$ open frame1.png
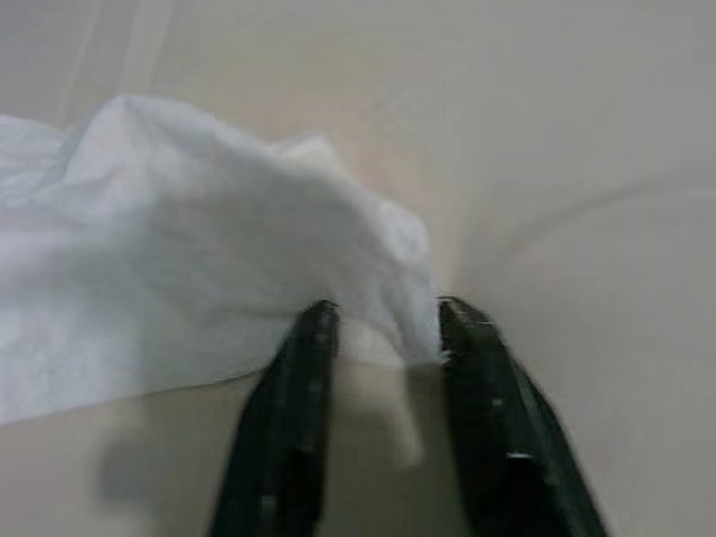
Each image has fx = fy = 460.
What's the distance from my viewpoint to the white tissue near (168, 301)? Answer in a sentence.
Relative to the camera, the white tissue near (168, 301) sits at a depth of 10.8 cm.

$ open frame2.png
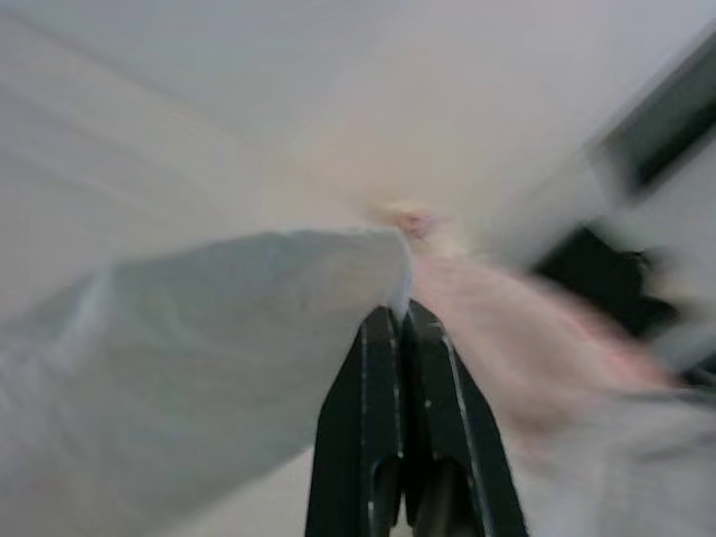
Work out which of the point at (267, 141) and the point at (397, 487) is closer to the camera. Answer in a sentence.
Between the point at (267, 141) and the point at (397, 487), the one more in the foreground is the point at (397, 487).

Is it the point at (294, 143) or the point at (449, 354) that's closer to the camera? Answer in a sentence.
Of the point at (294, 143) and the point at (449, 354), the lower depth value goes to the point at (449, 354).

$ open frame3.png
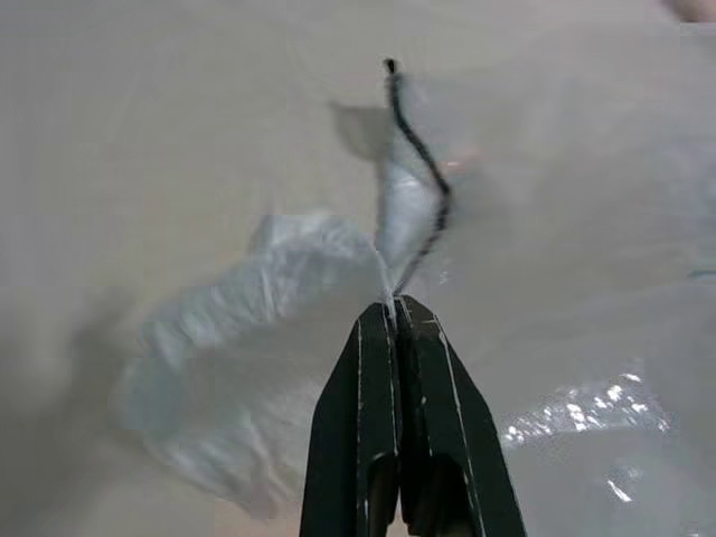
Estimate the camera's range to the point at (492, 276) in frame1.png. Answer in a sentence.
Seen from the camera, the point at (492, 276) in frame1.png lies at a depth of 10.7 cm.

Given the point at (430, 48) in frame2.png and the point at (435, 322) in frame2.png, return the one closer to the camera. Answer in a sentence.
When the point at (430, 48) in frame2.png and the point at (435, 322) in frame2.png are compared by distance to the camera, the closer is the point at (435, 322) in frame2.png.

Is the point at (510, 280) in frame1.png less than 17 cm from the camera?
yes

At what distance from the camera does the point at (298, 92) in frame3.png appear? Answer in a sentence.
By my estimate, the point at (298, 92) in frame3.png is 41.9 cm from the camera.

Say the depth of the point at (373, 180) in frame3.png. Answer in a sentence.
The point at (373, 180) in frame3.png lies at roughly 38.4 cm from the camera.

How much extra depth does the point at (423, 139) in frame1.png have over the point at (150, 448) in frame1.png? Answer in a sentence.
Subtracting the depth of the point at (150, 448) in frame1.png from that of the point at (423, 139) in frame1.png gives 2.1 cm.

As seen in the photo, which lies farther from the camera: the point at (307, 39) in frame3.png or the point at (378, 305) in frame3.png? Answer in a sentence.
Between the point at (307, 39) in frame3.png and the point at (378, 305) in frame3.png, the more distant from the lens is the point at (307, 39) in frame3.png.

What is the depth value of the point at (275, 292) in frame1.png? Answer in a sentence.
The point at (275, 292) in frame1.png has a depth from the camera of 10.5 cm.

